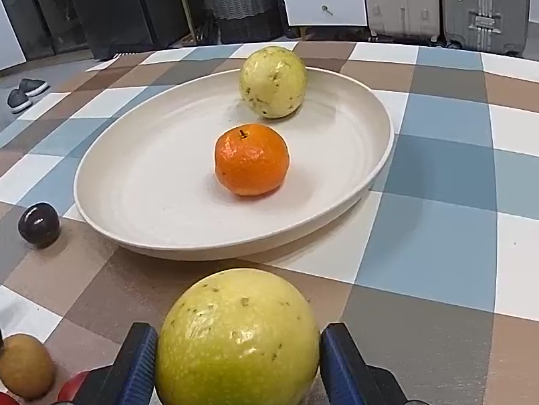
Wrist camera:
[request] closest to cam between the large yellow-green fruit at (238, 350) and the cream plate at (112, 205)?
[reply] the large yellow-green fruit
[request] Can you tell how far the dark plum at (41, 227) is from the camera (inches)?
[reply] 10.2 in
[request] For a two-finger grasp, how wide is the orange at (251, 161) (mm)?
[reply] 45 mm
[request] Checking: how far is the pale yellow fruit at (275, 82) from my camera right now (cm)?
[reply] 28.4 cm
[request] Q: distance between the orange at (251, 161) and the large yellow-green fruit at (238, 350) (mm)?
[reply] 146 mm
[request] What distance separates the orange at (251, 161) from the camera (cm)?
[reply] 23.4 cm
